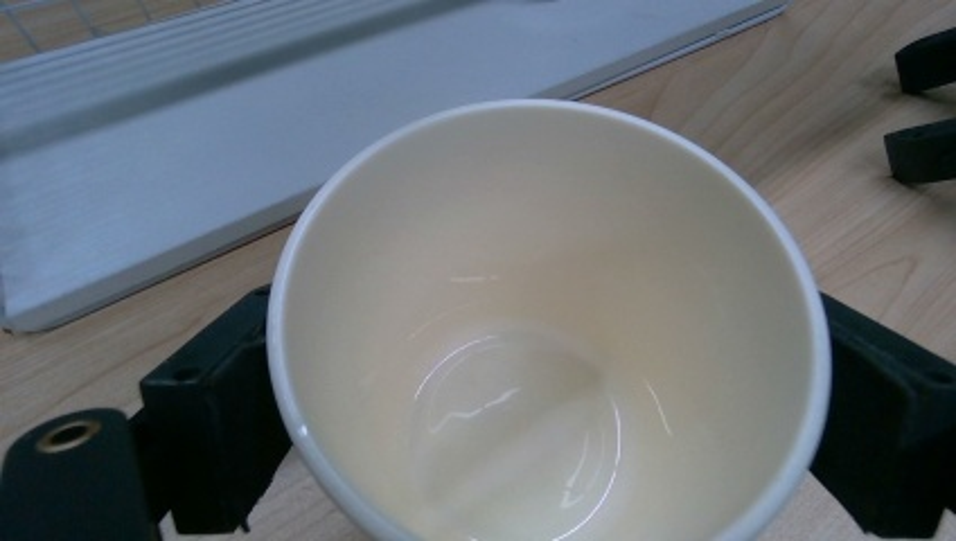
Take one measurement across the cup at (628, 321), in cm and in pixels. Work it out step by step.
True size ≈ 8.0 cm
Opposite edges: (269, 321), (826, 321)
Size in the image = 826 - 269 = 557 px
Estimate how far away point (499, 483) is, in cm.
10.2
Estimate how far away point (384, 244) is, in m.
0.092
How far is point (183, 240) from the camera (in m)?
0.172
